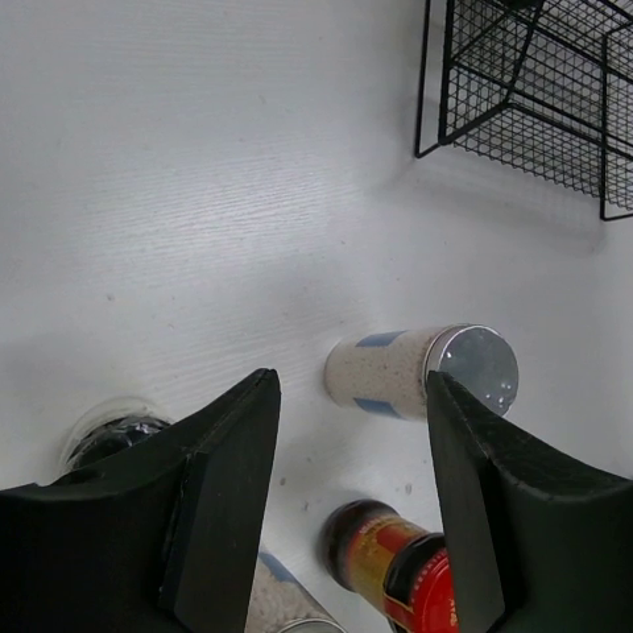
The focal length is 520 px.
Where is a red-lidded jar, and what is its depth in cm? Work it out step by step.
Location: (383, 557)
Edge pixels: (370, 602), (427, 533)
Size in pixels = √((427 - 370)² + (602 - 533)²) = 89 px
Actual size ≈ 5.4 cm
Depth = focal length · actual size / size in pixels = 520 · 5.4 / 89 = 31.6 cm
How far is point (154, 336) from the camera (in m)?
0.340
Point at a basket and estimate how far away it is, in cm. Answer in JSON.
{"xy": [625, 102], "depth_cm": 59.2}
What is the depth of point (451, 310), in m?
0.455
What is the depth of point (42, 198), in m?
0.315
